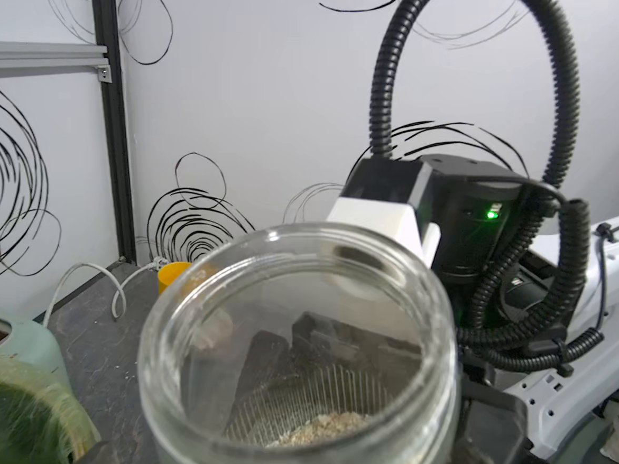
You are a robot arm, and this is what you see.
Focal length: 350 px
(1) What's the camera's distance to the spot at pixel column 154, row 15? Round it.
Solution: 65 centimeters.
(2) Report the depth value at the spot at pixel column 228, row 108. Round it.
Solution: 68 centimeters.
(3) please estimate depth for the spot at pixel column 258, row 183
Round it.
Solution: 72 centimeters.
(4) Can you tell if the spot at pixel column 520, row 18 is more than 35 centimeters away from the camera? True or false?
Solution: True.
